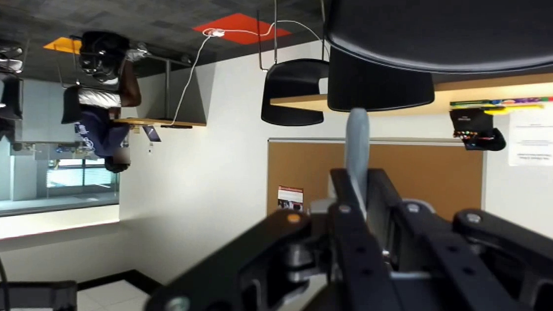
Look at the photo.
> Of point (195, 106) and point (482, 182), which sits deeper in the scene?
It's point (195, 106).
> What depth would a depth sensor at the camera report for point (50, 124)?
It's about 4.65 m away.
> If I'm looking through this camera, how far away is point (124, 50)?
3.09 m.
